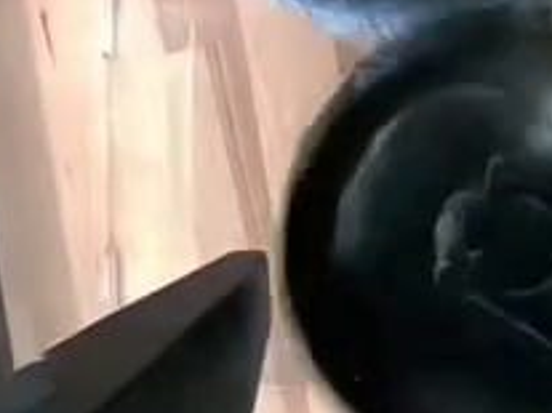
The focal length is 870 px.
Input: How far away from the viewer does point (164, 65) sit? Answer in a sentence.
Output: The range from the camera to point (164, 65) is 28.0cm.
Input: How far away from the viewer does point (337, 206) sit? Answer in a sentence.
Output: The range from the camera to point (337, 206) is 10.1cm.
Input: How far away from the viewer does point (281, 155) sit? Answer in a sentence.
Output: The range from the camera to point (281, 155) is 27.1cm.
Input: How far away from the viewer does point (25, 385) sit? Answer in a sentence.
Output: The range from the camera to point (25, 385) is 7.6cm.
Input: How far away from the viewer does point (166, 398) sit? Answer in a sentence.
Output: The range from the camera to point (166, 398) is 8.1cm.
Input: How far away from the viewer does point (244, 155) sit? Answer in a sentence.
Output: The range from the camera to point (244, 155) is 27.4cm.
